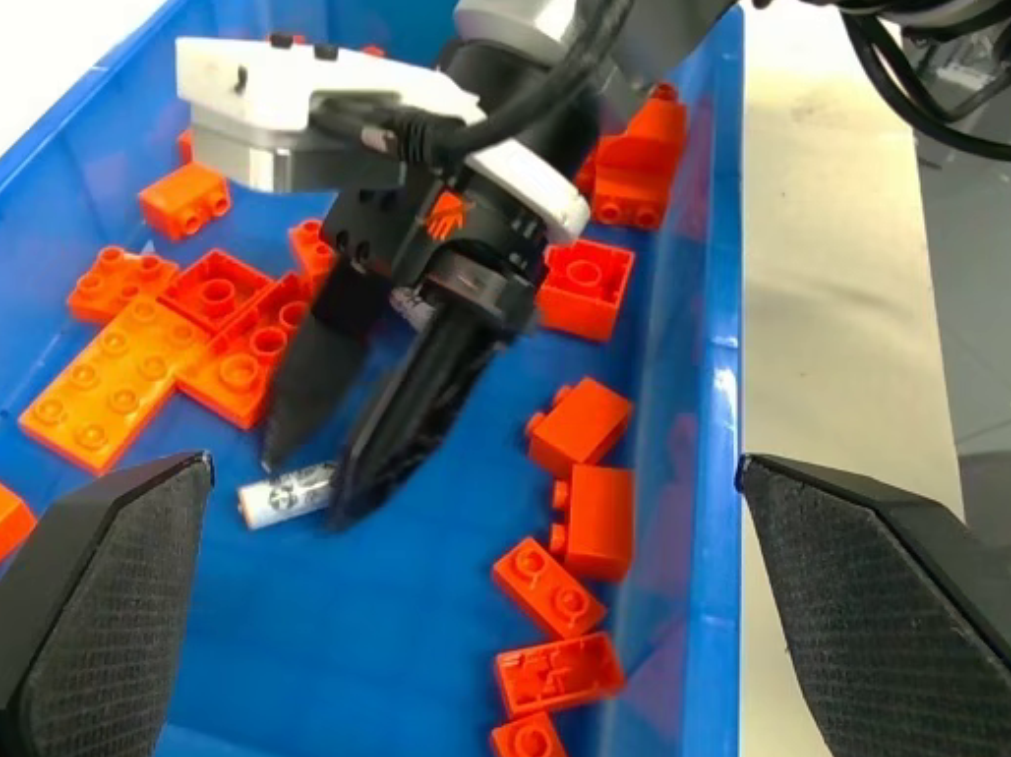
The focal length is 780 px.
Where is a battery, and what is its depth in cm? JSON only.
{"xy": [278, 500], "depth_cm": 22.3}
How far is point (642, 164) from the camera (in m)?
0.311
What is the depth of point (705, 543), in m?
0.168
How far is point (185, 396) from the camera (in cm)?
25.5
